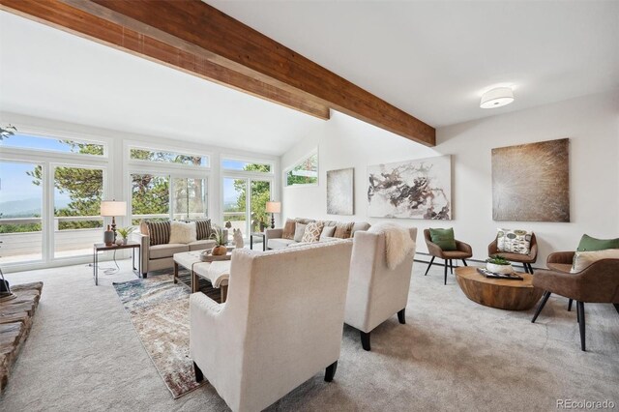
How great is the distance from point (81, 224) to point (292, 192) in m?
4.73

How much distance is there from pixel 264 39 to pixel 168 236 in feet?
12.5

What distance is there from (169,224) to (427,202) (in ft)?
15.7

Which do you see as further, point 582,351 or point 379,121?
point 379,121

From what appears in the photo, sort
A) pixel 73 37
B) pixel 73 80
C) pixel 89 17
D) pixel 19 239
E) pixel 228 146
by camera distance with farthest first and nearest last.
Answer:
pixel 228 146 → pixel 19 239 → pixel 73 80 → pixel 73 37 → pixel 89 17

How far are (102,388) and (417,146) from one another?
17.1 feet

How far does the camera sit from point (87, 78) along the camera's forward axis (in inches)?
145

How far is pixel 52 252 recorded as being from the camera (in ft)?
14.9

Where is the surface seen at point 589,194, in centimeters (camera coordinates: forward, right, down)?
(322, 361, -14)

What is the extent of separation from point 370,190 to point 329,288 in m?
4.30

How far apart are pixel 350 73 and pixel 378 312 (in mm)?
2378

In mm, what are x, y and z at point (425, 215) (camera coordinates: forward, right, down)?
(4641, 2149, 171)

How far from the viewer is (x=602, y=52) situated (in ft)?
7.44

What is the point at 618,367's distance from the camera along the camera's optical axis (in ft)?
5.73

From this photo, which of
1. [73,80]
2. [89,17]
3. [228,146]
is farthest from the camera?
[228,146]

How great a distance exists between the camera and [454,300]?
3.00 meters

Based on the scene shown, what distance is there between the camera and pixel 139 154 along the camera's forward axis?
5.45 m

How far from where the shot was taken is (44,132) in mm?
4395

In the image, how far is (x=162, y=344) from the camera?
6.74 ft

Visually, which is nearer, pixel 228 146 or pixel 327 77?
pixel 327 77

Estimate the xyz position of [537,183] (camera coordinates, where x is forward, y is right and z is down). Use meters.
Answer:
(3.54, 3.23, -0.32)

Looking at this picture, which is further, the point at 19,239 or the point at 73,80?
the point at 19,239

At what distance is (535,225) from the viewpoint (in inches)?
142
